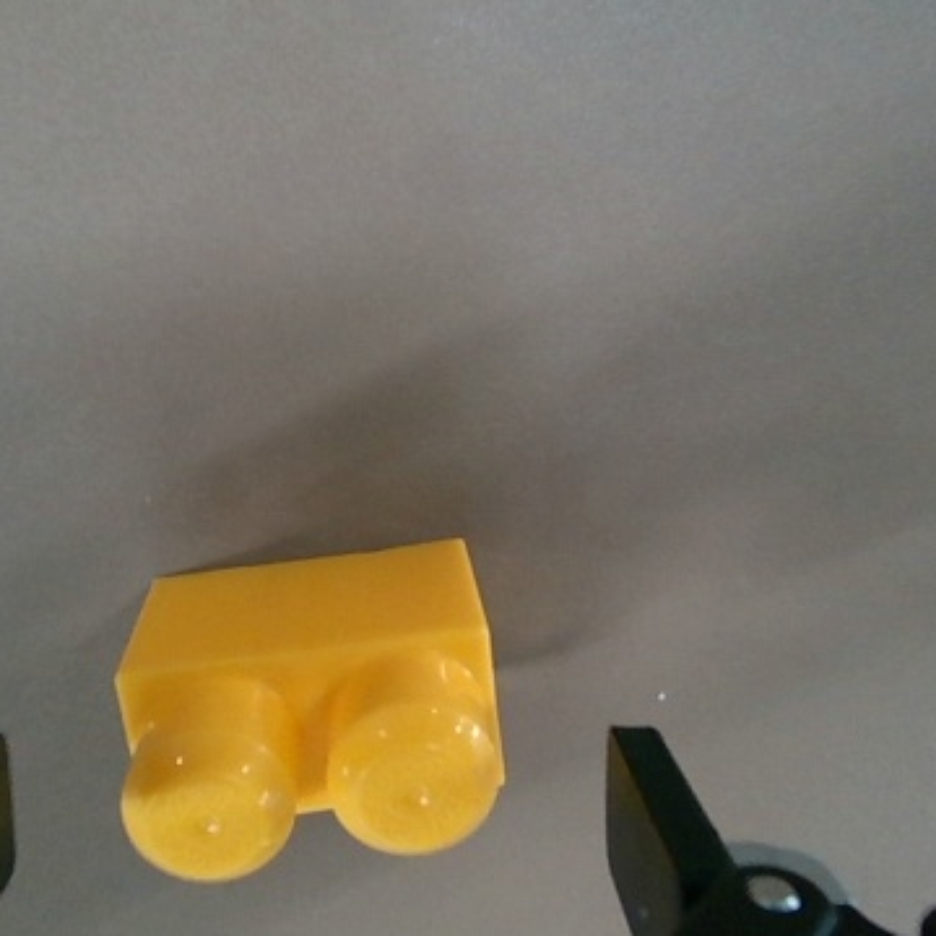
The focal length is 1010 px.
Depth of the yellow block located at [310, 711] from the viewer?
a: 16.3 cm
b: 7.7 cm

a

In the wrist view, how should the gripper be shifted to sit in line with the yellow block located at [310, 711] (centimeters)?

0.0 cm to the left; 0.7 cm up

